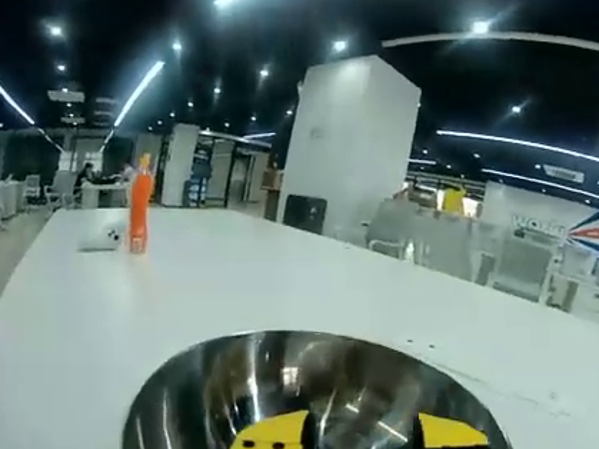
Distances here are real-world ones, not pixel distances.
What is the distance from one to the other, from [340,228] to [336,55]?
2163mm

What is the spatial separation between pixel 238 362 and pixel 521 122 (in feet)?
16.519

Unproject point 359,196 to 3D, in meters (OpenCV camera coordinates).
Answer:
(0.623, -0.299, 3.129)

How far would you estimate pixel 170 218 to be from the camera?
1383mm

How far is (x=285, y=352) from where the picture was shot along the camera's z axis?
20.5 centimetres

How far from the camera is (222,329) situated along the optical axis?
402mm

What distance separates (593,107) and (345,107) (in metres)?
3.161

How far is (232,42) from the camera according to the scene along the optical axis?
3.447 m

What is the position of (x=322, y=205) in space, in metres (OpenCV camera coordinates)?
(0.224, -0.192, 2.994)

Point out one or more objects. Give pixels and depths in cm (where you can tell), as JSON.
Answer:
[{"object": "white bench", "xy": [65, 342]}, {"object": "orange bottle", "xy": [137, 208], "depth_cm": 68.3}]

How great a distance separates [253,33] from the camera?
3.215 meters

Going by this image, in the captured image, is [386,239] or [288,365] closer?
[288,365]

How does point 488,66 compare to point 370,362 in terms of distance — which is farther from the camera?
point 488,66

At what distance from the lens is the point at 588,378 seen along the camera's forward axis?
0.891ft

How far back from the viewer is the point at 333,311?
0.520 metres

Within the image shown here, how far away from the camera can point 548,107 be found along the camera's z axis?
9.206 ft

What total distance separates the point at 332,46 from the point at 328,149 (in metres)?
1.338

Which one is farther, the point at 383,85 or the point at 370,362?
the point at 383,85
